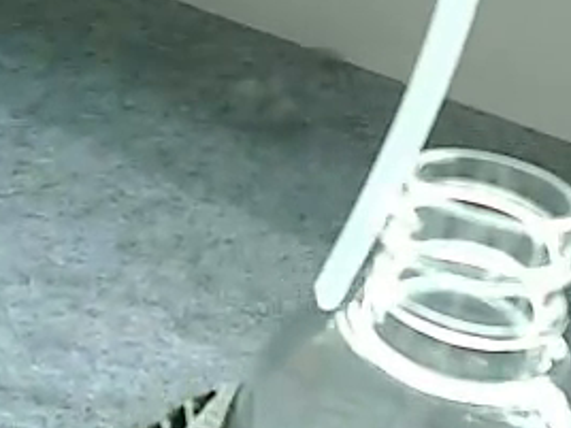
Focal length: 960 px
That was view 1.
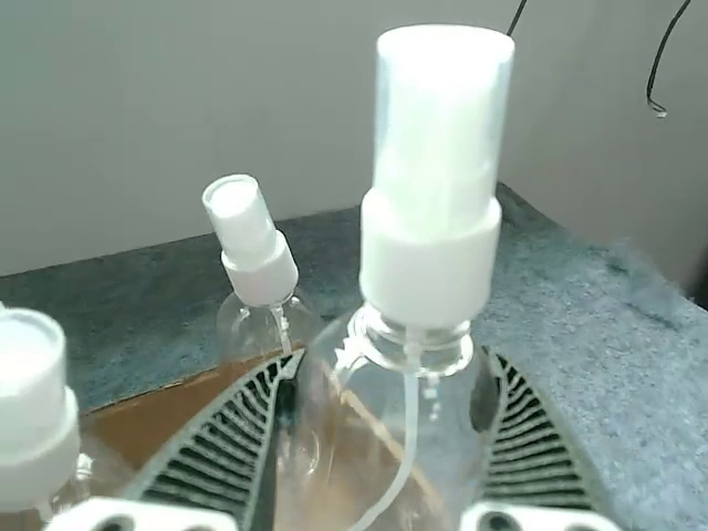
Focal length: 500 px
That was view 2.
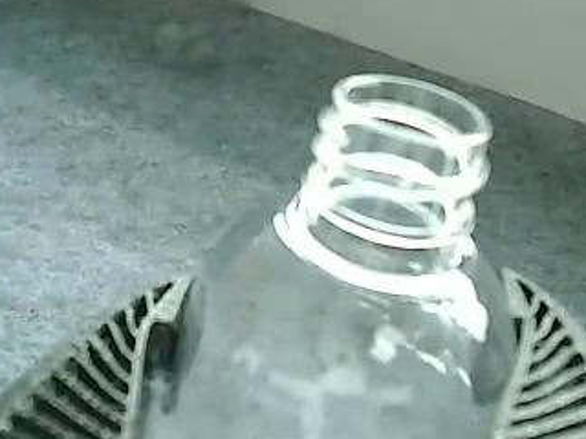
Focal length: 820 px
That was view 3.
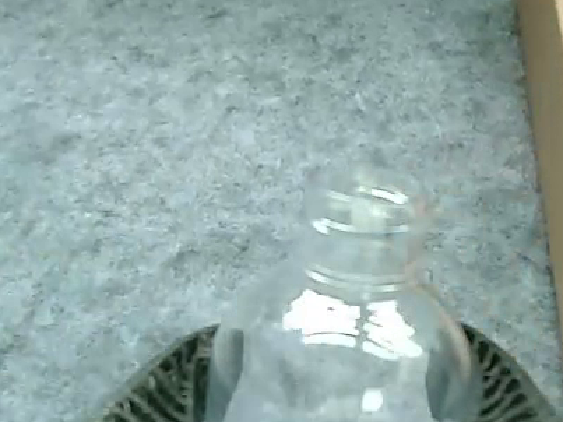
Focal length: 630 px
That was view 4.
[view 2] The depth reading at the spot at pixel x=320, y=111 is 0.392 metres.
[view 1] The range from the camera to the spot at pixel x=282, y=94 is 0.483 metres.
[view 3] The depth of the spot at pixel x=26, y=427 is 0.091 metres.
